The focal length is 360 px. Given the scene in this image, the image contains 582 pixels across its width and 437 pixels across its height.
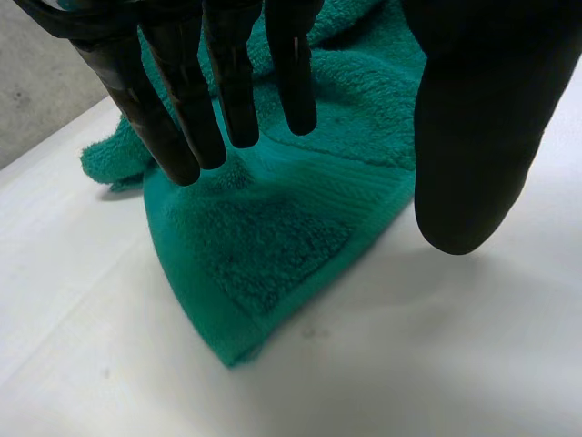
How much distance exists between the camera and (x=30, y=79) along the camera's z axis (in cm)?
62.1

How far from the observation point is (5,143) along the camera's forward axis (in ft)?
1.963

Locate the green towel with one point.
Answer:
[273,238]

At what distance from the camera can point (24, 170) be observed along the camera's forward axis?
19.67 inches

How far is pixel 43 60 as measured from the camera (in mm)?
636

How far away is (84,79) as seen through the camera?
2.272ft

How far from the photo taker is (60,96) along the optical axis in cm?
66.1
